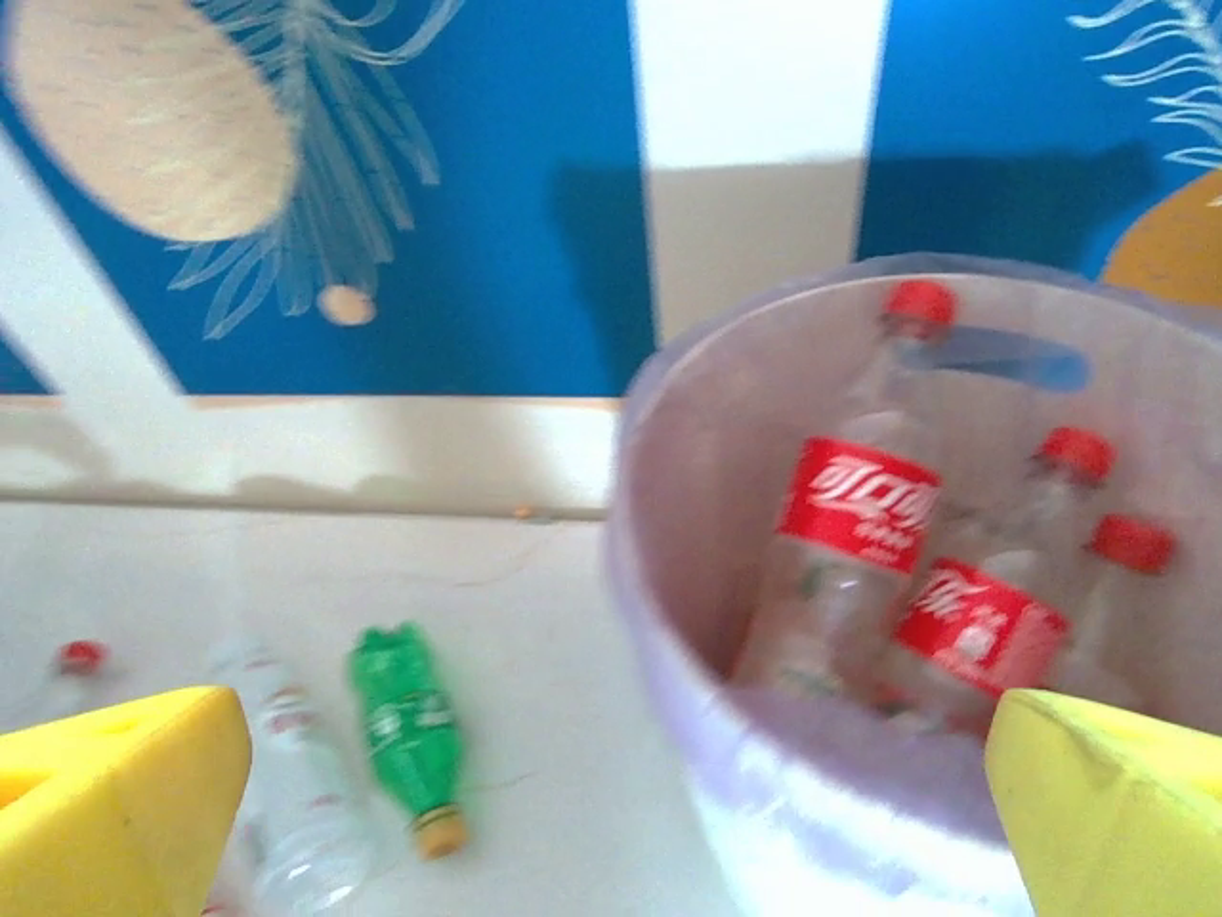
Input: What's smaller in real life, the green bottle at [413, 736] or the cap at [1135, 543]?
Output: the cap
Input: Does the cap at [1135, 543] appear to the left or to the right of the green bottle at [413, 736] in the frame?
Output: right
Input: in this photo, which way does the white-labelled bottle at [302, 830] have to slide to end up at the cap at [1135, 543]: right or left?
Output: right
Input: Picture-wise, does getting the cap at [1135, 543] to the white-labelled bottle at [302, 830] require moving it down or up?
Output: down
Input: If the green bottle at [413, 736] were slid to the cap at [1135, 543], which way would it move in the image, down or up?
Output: up
